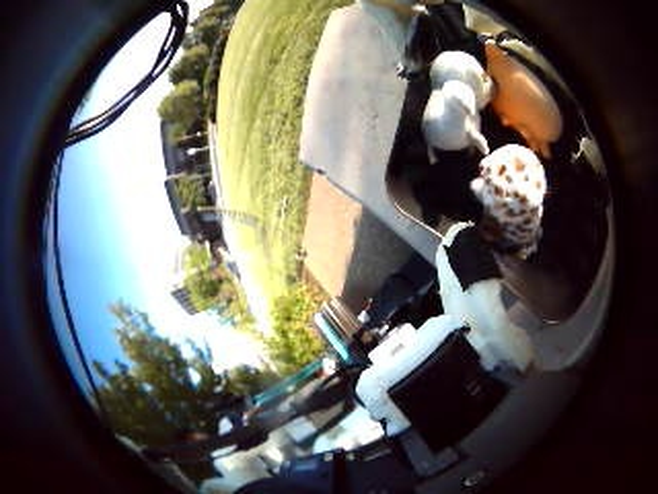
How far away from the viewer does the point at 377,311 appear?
0.541 m

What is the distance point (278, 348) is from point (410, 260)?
201.6 centimetres

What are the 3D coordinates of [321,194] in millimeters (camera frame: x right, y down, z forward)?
(-55, -436, 1384)

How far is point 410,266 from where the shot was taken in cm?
54.2

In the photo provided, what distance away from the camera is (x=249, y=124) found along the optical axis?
2.260m

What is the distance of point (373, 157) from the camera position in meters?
0.318

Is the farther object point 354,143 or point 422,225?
point 354,143

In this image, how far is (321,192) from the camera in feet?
4.500

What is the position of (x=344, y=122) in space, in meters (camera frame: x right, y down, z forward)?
(0.041, -0.301, 0.330)

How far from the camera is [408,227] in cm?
31.8

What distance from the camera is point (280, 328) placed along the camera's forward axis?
1785 millimetres

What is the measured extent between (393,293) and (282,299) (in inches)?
72.89

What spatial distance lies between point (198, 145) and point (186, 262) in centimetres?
398.9

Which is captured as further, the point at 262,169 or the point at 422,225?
the point at 262,169

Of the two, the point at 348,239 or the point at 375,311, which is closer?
the point at 375,311

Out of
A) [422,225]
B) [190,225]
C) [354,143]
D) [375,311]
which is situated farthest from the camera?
[190,225]

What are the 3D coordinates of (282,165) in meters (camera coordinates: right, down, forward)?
(-0.547, -0.931, 1.739)

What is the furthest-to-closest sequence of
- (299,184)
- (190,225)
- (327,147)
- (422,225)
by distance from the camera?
(190,225)
(299,184)
(327,147)
(422,225)

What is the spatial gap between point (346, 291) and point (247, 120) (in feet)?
11.152

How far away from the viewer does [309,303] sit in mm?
2041

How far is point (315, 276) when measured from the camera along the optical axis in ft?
6.689

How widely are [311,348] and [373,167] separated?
1953 millimetres

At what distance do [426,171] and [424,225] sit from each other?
4.95 inches
